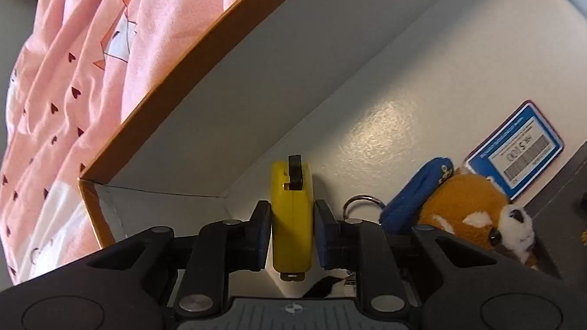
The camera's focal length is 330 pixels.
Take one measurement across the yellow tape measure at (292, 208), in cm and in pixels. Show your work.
True span ≈ 5.8 cm
Edge pixels: (290, 155), (295, 281)
Span in pixels = √((295 - 290)² + (281 - 155)²) = 126 px
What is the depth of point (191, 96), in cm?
12.9
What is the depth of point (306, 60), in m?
0.16
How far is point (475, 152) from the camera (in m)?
0.16
